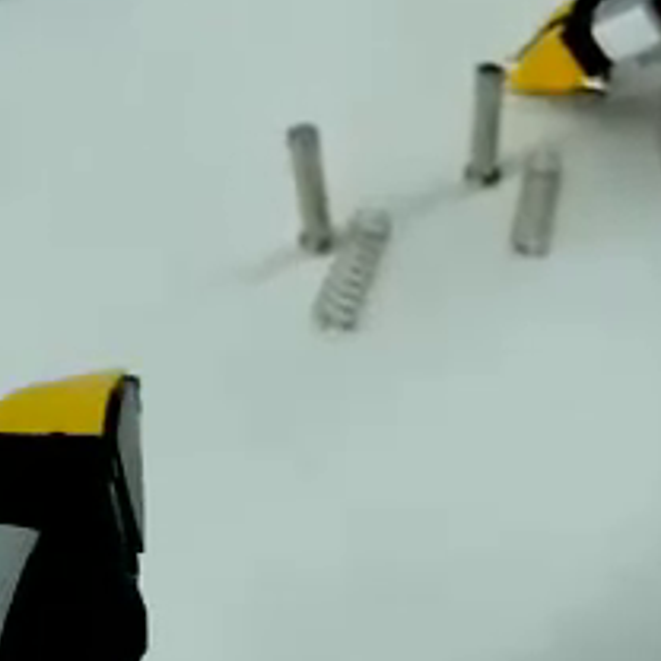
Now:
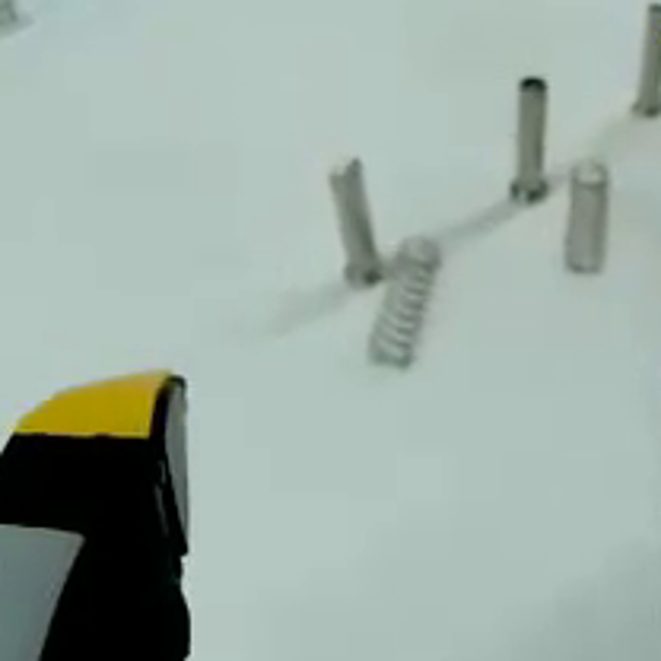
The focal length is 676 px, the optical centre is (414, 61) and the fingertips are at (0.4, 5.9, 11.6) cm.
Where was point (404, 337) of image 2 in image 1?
[349, 302]
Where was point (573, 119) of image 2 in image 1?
[529, 108]
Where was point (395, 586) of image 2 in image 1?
[328, 543]
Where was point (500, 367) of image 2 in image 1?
[442, 337]
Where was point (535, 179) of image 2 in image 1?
[489, 165]
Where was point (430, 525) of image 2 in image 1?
[365, 485]
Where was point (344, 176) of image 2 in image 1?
[302, 145]
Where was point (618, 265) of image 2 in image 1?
[565, 249]
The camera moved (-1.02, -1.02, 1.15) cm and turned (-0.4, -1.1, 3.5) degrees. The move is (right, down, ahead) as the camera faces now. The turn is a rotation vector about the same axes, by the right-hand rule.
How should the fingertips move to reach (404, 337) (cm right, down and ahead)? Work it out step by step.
Match in image 1: (349, 302)
Lens distortion: too large to triangulate
Estimated depth ≈ 22.9 cm
Right of the camera ≈ -0.4 cm
Down from the camera ≈ 10.0 cm
Offset = (right, down, depth) - fingertips = (-0.4, 10.0, 22.9) - (0.4, 5.9, 11.6) = (-0.8, 4.1, 11.3) cm
Between the fingers? no
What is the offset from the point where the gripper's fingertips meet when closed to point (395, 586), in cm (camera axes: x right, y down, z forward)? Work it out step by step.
Match in image 1: (328, 543)
Lens distortion: too large to triangulate
Estimated depth ≈ 15.4 cm
Right of the camera ≈ -0.5 cm
Down from the camera ≈ 15.4 cm
Offset = (right, down, depth) - fingertips = (-0.5, 15.4, 15.4) - (0.4, 5.9, 11.6) = (-0.9, 9.5, 3.8) cm
Between the fingers? no
